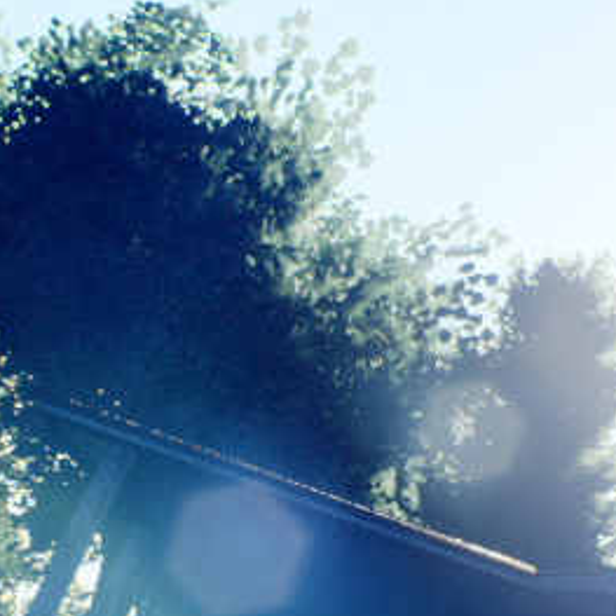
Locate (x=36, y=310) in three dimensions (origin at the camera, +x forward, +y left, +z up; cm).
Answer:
(2574, 872, -32)

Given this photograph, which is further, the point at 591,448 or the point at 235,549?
the point at 591,448

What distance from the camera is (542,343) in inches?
945

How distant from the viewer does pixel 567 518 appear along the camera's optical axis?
17.6m

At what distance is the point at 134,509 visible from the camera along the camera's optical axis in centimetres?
828

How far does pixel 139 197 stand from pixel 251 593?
17.9 meters

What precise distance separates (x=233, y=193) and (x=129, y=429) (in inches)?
867

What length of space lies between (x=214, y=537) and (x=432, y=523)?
44.3 ft

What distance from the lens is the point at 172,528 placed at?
8425 mm

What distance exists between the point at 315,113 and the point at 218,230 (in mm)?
6258

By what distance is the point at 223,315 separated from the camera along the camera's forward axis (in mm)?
29543

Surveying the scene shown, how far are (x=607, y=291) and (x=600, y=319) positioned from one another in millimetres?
2617

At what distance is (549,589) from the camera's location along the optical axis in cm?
597

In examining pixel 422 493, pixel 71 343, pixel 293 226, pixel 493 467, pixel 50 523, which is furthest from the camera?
pixel 50 523

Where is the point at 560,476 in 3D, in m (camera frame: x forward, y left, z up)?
(18.72, -6.63, -4.38)

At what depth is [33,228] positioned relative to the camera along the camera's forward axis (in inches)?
1004

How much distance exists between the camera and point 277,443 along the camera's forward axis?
2546cm

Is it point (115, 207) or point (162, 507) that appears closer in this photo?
point (162, 507)

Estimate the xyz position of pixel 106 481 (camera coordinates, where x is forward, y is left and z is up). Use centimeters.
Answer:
(653, 175, -153)

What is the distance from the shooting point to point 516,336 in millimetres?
24304

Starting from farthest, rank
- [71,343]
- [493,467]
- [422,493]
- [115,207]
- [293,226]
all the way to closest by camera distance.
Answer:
1. [293,226]
2. [115,207]
3. [71,343]
4. [422,493]
5. [493,467]

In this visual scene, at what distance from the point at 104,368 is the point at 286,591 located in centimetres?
1558

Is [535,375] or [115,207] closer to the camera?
[535,375]
